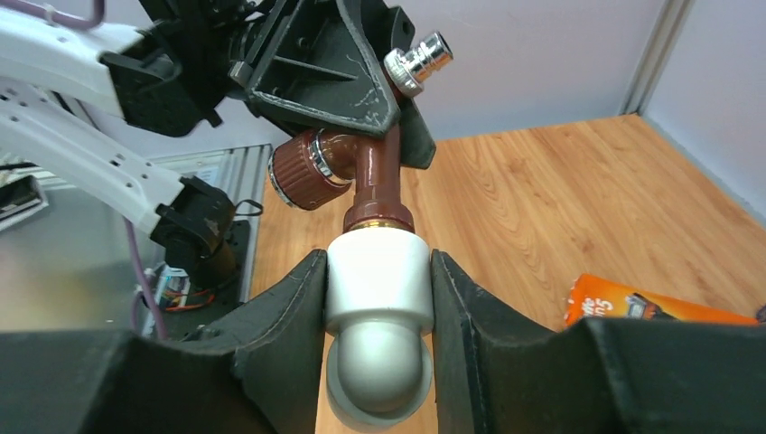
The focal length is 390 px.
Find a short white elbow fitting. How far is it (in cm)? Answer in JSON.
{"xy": [378, 305], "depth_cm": 11.5}
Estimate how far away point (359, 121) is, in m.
0.162
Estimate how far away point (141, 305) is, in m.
0.504
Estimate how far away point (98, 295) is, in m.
0.527
